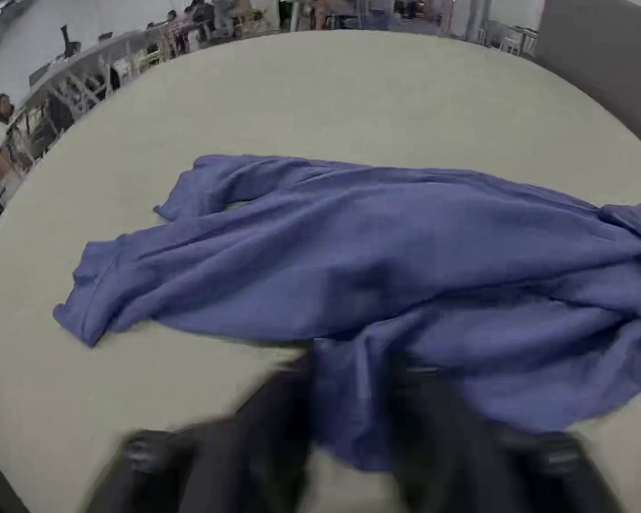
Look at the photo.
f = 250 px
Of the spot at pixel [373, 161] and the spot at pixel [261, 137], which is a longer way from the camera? spot at pixel [261, 137]
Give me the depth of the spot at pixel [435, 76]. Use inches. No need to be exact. 14
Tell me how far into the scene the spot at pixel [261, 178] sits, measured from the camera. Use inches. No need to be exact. 6
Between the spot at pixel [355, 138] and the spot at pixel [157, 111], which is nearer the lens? spot at pixel [355, 138]
